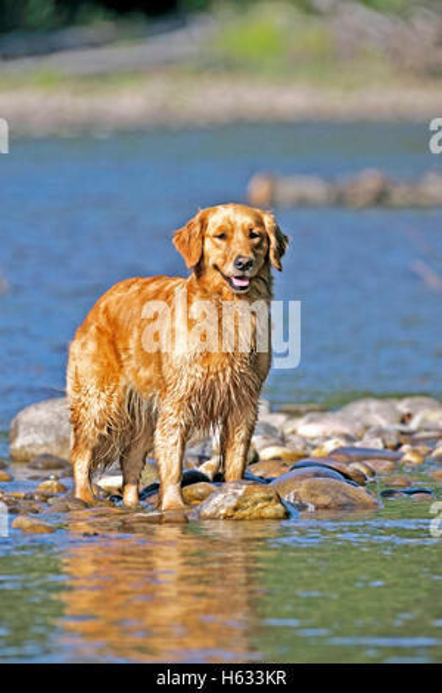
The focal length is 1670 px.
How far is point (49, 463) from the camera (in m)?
11.164
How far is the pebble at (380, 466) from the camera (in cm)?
1076.6
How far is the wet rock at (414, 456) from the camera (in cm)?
1104.7
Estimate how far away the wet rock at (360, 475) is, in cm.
1039.5
